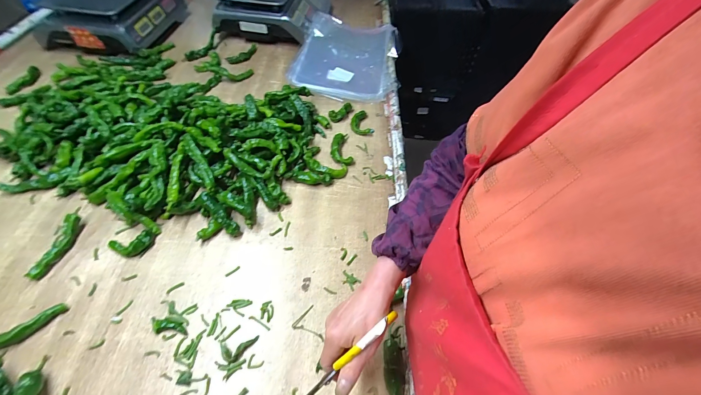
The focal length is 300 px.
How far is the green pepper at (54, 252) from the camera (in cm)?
54.8
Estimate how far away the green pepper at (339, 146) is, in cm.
72.8
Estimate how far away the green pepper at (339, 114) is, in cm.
80.8
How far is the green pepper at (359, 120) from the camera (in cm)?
79.3
